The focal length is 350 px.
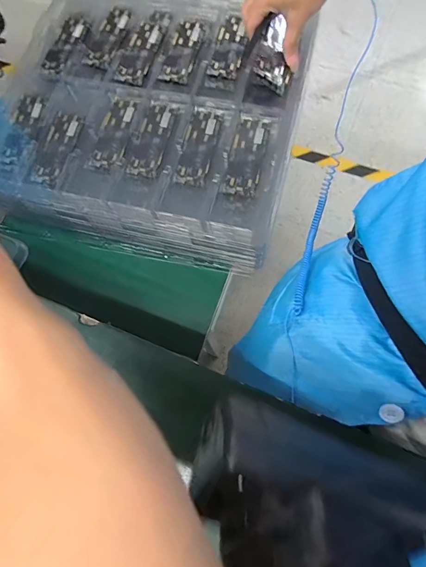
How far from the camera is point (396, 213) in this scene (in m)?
0.315

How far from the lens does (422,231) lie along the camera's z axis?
298mm

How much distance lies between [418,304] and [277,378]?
0.494 ft

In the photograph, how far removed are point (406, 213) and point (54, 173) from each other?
453mm

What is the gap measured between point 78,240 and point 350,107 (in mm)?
1002

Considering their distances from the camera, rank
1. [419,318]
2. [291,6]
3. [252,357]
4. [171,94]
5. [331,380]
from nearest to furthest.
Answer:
[419,318] → [331,380] → [252,357] → [291,6] → [171,94]

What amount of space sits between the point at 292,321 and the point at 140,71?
443 mm

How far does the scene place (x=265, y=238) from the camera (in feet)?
1.630

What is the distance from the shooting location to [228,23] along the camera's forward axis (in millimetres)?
550

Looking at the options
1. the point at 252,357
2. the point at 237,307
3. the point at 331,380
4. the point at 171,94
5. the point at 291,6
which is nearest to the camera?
the point at 331,380

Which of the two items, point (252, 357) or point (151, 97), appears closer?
point (252, 357)

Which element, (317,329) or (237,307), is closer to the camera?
(317,329)

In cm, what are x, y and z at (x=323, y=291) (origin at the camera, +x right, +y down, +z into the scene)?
(11.9, 0.9, 37.8)

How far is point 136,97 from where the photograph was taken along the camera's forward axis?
527 millimetres

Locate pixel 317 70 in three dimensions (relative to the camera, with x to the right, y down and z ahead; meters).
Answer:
(0.359, -0.732, 1.207)

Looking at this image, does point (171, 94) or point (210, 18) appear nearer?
point (171, 94)

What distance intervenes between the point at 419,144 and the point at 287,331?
104.7 cm

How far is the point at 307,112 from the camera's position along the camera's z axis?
1.121m

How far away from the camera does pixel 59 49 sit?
562 mm

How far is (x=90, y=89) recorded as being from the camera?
0.537 meters

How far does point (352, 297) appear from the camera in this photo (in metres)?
0.358

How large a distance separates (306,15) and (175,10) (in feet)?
0.780

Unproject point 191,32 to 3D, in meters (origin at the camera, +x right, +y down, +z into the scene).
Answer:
(-0.035, -0.396, 0.554)
